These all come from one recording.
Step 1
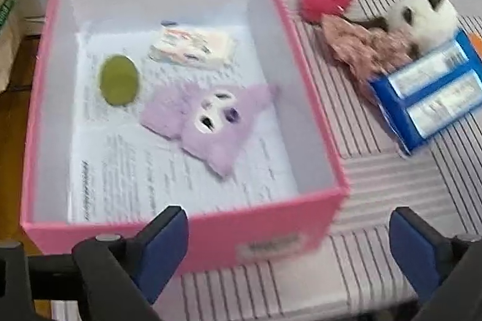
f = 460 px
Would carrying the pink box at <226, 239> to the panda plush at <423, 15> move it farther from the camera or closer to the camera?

Farther.

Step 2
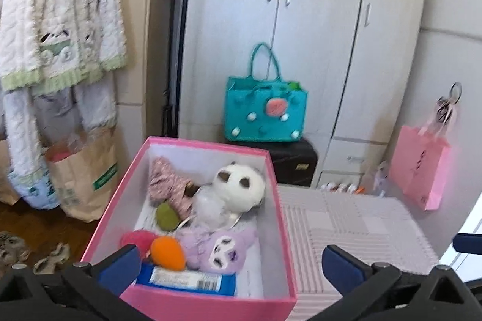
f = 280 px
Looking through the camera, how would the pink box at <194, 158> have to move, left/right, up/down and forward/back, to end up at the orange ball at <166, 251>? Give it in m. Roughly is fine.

Left by 0.02 metres, down by 0.12 metres, back by 0.14 metres.

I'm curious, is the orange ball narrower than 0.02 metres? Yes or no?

No.

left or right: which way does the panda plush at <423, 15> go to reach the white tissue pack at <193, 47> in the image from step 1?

Left.

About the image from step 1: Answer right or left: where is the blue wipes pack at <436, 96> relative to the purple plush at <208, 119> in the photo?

Right.

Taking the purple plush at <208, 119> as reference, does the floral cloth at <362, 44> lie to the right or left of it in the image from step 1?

Right.

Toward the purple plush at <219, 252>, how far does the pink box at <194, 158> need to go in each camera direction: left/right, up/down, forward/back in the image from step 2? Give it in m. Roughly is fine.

Right by 0.05 metres, down by 0.13 metres, back by 0.11 metres.

